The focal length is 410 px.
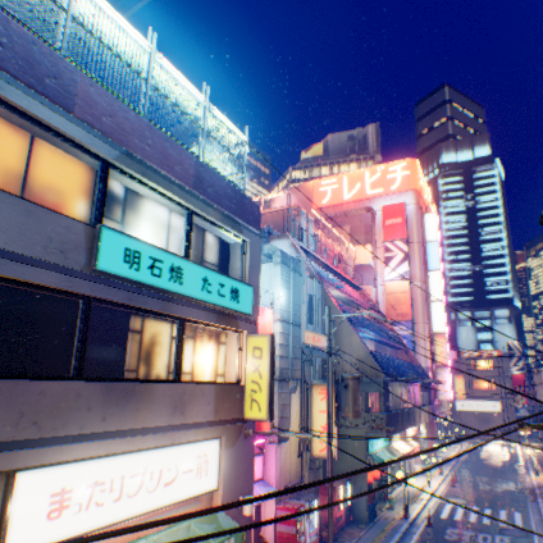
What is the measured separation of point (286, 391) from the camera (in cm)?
1733

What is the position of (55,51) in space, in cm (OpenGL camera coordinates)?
(-416, 424, -839)

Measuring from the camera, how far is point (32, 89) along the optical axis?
7794 millimetres

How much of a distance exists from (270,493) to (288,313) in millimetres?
15584

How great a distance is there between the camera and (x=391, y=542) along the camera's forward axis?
17662 millimetres

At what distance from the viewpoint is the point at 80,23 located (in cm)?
896

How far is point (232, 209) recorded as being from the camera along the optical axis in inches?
507

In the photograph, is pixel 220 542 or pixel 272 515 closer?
pixel 220 542

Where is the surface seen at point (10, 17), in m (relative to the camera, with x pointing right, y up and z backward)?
(-4.56, 4.46, -7.69)

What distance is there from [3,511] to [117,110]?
786 centimetres

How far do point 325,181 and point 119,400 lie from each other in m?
47.1

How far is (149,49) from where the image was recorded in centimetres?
1062

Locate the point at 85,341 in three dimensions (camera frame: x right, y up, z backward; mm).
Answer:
(-3572, -1366, -8107)

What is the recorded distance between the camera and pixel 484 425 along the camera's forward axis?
5790 centimetres

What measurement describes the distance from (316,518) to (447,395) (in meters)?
28.3

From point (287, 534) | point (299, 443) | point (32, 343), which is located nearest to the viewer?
point (32, 343)

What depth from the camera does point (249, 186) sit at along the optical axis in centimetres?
7846

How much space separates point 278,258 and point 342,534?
1339 cm

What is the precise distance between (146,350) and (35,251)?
3654mm

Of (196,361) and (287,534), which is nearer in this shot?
(196,361)

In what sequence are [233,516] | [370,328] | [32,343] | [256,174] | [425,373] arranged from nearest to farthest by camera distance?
1. [32,343]
2. [233,516]
3. [370,328]
4. [425,373]
5. [256,174]

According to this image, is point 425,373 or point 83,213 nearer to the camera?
point 83,213

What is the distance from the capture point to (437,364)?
137ft
